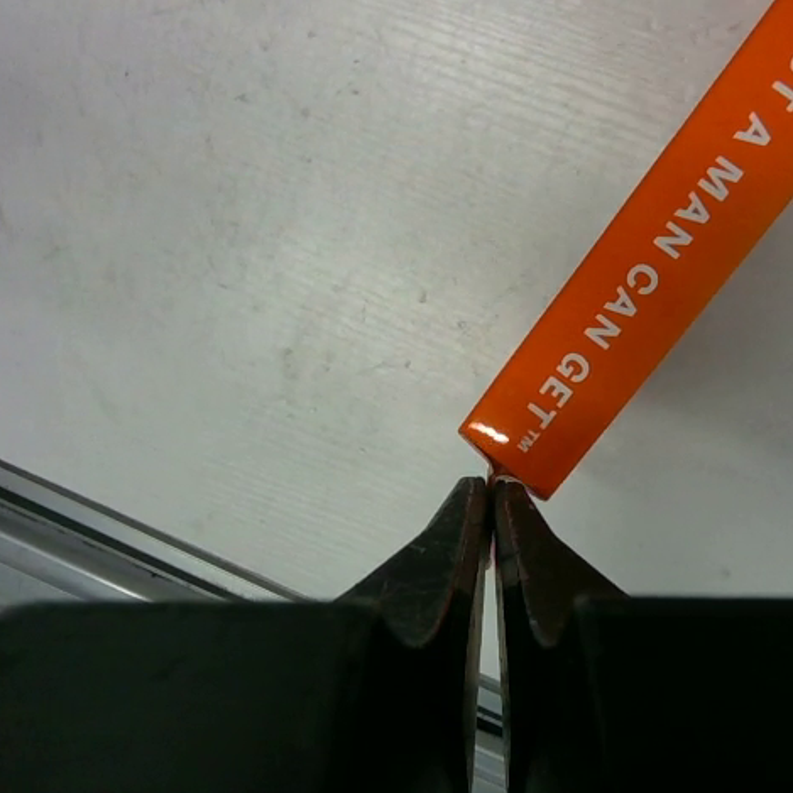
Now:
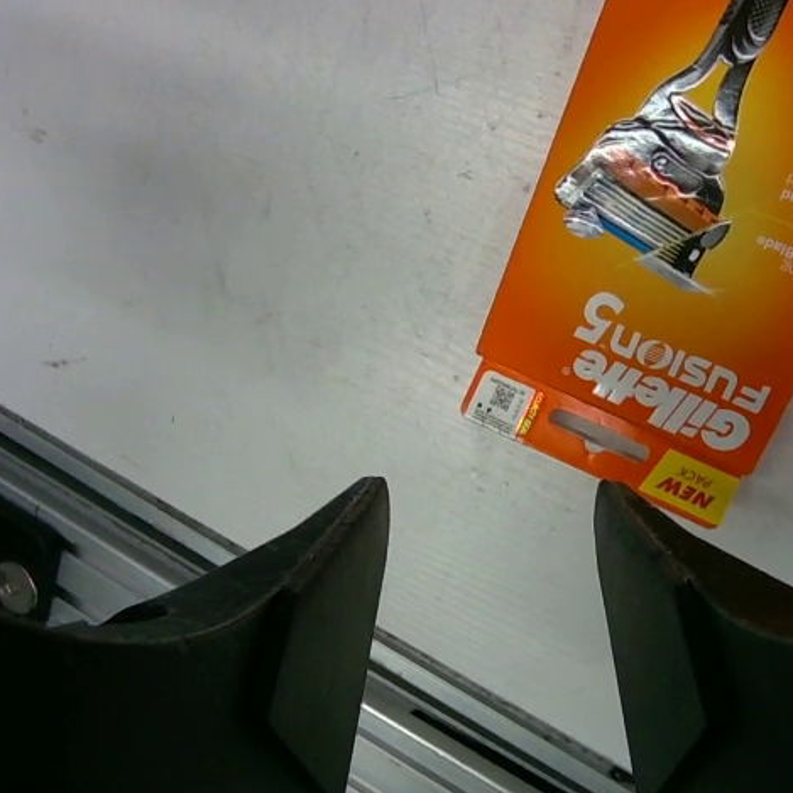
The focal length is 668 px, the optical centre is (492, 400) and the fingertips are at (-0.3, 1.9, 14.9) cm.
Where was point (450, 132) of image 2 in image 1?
[224, 52]
